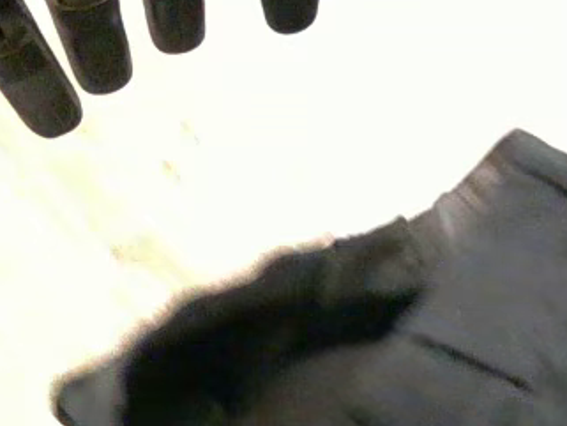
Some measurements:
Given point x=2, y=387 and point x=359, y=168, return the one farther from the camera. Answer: The more distant is point x=359, y=168.
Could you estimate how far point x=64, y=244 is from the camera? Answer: 58.9 cm.
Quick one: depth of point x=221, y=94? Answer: That's 67.1 cm.
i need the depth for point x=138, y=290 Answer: About 61.6 cm.
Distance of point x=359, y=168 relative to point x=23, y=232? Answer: Approximately 34.2 cm.
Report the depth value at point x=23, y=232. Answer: I'd say 57.4 cm.
